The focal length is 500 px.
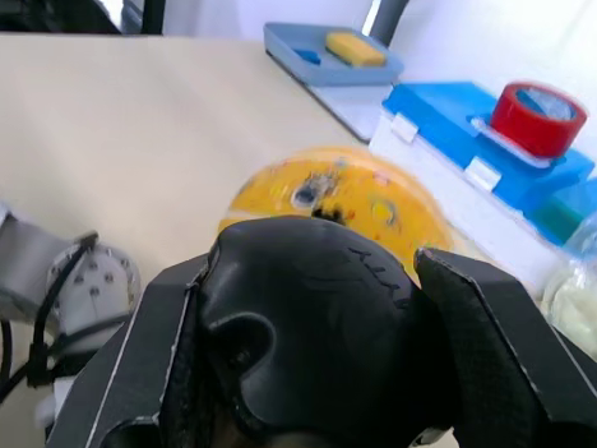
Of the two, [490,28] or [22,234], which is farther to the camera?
[490,28]

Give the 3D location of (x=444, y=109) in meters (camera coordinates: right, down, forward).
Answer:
(0.169, -0.133, 0.594)

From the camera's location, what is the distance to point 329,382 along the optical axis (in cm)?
6.8

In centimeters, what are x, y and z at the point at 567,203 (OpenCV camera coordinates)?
(26.2, -2.0, 50.1)

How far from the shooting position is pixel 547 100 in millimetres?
597

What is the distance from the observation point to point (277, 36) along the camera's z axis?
2.735 feet

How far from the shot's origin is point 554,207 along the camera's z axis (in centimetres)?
50.0

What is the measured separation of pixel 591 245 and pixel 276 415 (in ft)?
1.580

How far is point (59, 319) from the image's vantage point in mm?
273

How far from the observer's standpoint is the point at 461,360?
0.075 meters

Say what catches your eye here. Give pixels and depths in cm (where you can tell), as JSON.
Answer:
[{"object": "ball", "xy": [334, 195]}, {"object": "black T-handle", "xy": [315, 342], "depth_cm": 7.0}]

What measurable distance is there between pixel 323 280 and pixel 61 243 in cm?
26.8

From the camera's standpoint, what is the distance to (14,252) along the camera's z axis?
0.278m

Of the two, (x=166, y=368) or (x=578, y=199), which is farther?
(x=578, y=199)

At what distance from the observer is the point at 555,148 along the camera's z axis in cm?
57.0

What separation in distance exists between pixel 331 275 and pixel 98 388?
0.036 metres

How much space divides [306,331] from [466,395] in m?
0.025

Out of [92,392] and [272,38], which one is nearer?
[92,392]
